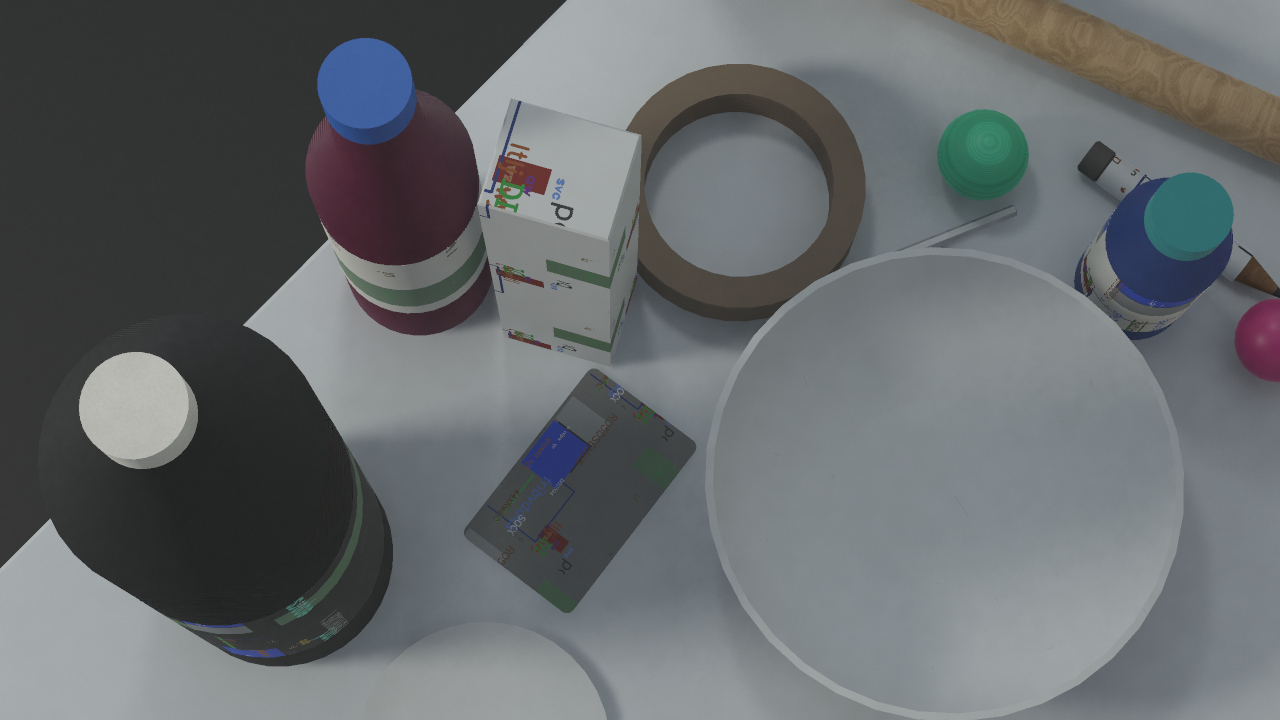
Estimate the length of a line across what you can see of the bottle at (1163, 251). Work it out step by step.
True span: about 4.5 cm
Edge pixels: (1116, 208), (1205, 289)
Span in the image = sqrt((1205 - 1116)^2 + (289 - 208)^2) = 120 px
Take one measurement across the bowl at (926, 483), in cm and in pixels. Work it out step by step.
True span: about 18.2 cm
Edge pixels: (705, 483), (1183, 483)
Span in the image = 1183 - 705 = 478 px
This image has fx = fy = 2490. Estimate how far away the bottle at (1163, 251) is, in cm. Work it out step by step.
Distance = focal length * true span / span in the image = 2490 * 4.5 / 120 = 93.4 cm
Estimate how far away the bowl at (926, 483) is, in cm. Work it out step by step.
Distance = focal length * true span / span in the image = 2490 * 18.2 / 478 = 94.8 cm
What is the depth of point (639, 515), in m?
0.990
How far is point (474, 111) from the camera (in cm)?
102.6
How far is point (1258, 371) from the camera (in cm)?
98.5
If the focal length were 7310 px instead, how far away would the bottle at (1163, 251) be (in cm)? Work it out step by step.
Distance = focal length * true span / span in the image = 7310 * 4.5 / 120 = 274.1 cm
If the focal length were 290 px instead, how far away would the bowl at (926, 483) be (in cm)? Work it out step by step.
Distance = focal length * true span / span in the image = 290 * 18.2 / 478 = 11.0 cm
